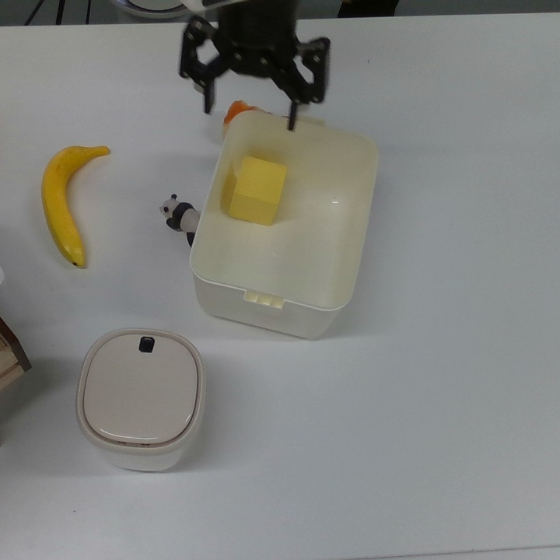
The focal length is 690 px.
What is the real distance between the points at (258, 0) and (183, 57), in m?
0.120
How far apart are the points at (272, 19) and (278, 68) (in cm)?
6.5
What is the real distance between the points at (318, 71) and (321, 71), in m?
0.003
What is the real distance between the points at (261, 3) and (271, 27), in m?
0.027
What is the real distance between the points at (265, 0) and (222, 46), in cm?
8.3
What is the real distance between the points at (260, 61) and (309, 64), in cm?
4.7
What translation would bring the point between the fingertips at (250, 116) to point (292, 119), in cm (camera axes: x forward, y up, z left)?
-2.7, -1.0, -4.2
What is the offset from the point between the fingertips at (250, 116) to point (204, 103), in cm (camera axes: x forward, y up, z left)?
-0.9, 1.1, 4.9
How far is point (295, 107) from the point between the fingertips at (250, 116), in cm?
5.9
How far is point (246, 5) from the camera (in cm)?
59.9
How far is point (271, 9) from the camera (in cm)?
60.2
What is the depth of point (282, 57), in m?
0.662
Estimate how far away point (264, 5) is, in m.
0.597
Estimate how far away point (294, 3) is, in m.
0.616
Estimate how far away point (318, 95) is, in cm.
68.4
